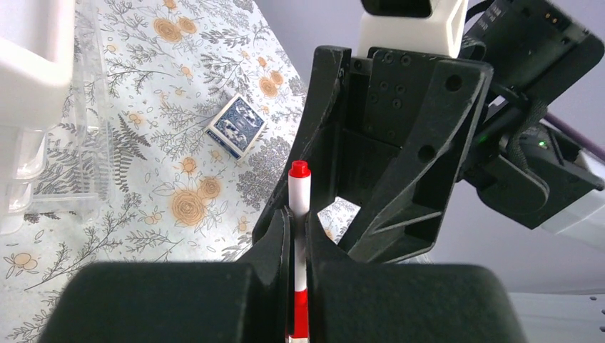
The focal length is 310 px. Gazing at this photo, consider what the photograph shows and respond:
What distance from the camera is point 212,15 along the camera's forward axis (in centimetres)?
51.9

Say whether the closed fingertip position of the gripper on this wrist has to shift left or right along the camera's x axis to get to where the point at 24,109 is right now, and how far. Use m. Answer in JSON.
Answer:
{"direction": "left", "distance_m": 0.100}

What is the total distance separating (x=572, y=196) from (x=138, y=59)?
47.2 cm

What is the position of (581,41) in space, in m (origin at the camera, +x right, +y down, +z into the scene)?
(0.161, -0.077, 0.177)

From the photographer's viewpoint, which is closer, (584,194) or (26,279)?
(584,194)

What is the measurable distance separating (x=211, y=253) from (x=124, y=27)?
31.2 cm

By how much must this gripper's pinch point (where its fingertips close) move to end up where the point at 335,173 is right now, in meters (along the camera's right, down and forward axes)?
(0.023, -0.020, 0.054)

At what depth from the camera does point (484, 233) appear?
0.668 metres

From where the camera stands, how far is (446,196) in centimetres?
16.1

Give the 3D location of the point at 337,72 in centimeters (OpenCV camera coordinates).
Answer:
(1.8, -5.7, 17.1)

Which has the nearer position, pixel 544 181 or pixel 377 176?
pixel 377 176

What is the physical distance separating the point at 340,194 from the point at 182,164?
24.6cm

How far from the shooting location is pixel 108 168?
0.322 m

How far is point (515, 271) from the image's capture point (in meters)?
0.666

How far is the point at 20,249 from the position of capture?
0.254 meters

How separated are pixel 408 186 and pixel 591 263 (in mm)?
687

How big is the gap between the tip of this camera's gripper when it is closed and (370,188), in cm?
7.0

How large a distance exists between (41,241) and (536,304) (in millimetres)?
760

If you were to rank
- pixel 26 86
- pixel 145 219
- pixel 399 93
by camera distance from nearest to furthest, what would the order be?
pixel 26 86, pixel 399 93, pixel 145 219

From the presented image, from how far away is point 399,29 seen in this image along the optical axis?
0.166 metres

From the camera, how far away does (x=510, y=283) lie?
682 millimetres

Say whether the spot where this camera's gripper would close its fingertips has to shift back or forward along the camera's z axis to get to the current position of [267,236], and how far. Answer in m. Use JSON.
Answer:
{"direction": "back", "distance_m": 0.045}

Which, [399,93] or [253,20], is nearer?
[399,93]

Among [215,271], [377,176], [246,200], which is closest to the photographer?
[215,271]

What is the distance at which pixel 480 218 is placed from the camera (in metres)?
0.657

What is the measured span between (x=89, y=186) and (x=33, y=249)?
2.80 inches

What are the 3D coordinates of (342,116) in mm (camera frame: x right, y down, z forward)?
(24, -35, 187)
